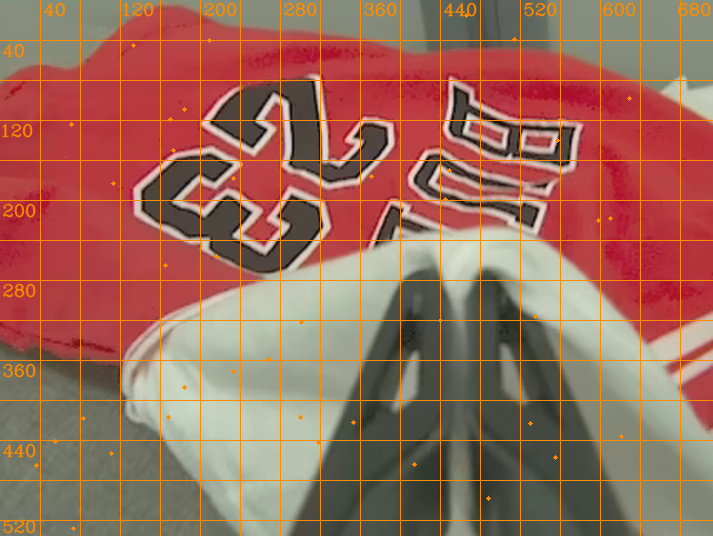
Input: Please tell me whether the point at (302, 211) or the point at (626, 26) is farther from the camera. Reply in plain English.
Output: The point at (626, 26) is the more distant one.
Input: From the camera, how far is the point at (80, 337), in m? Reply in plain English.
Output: Around 0.296 m.
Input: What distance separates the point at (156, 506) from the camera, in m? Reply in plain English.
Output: Depth: 0.288 m.
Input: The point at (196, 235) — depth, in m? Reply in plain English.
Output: Maybe 0.348 m.
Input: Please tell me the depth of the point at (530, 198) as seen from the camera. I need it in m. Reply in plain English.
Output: It's about 0.319 m away.
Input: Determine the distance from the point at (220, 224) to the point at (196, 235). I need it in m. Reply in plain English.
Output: approx 0.010 m
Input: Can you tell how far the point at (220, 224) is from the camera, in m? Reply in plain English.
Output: About 0.351 m from the camera.
